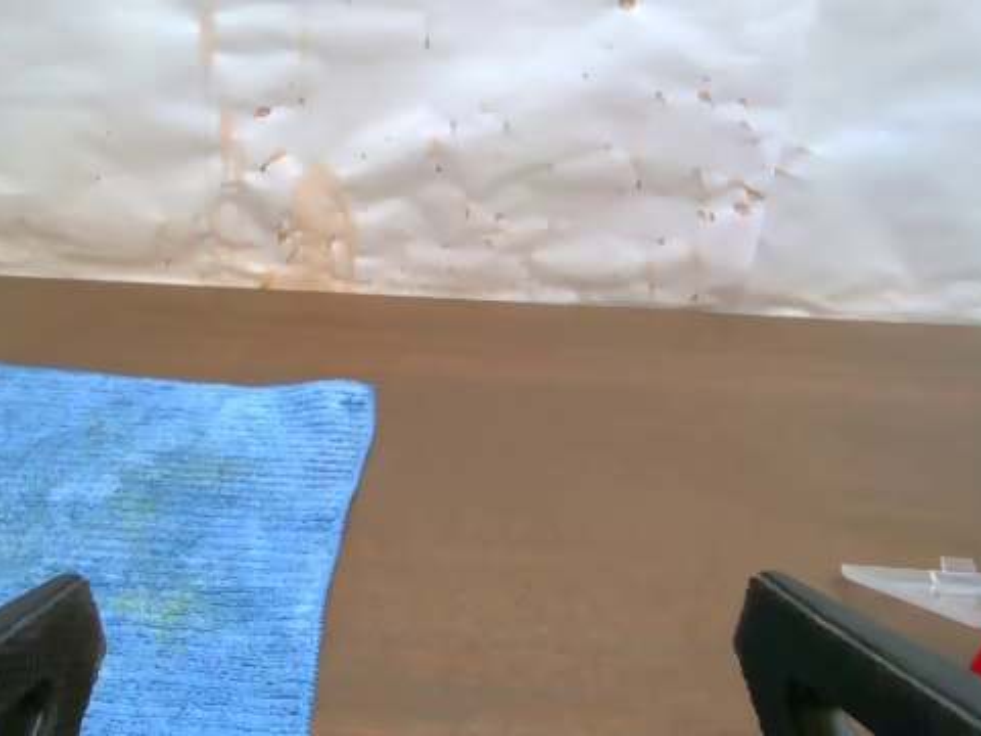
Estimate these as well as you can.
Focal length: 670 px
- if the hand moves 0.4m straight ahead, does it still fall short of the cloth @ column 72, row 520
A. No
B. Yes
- A
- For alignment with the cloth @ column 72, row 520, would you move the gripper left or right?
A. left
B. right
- A
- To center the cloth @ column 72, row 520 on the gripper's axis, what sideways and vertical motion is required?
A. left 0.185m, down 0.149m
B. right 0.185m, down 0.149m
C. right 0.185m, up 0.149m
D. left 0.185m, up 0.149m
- A
